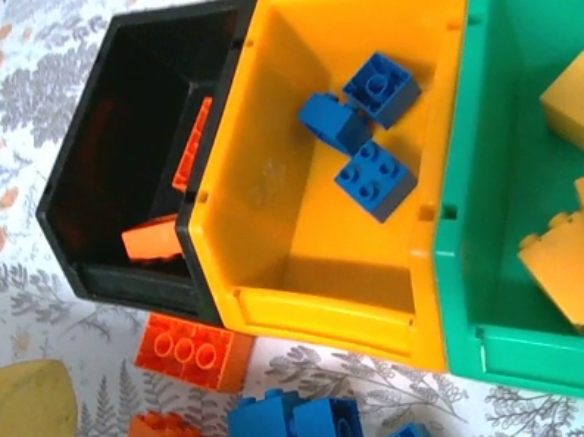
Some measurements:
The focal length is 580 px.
> To push the orange brick at [206, 356] away from the yellow brick at [577, 102], should I put my hand on the right or left side of the orange brick at [206, 356], as seen from the camera?
right
> If this image were spun half a turn, would the gripper appear left of the yellow brick at [577, 102]?
no
> Seen from the wrist camera, if a straight sideways move brings the gripper against the orange brick at [206, 356], which side of the orange brick at [206, 356], right or left, stays untouched?
left
> Which of the orange brick at [206, 356] or the yellow brick at [577, 102] leaves more empty space between itself and the bottom of the image?
the yellow brick
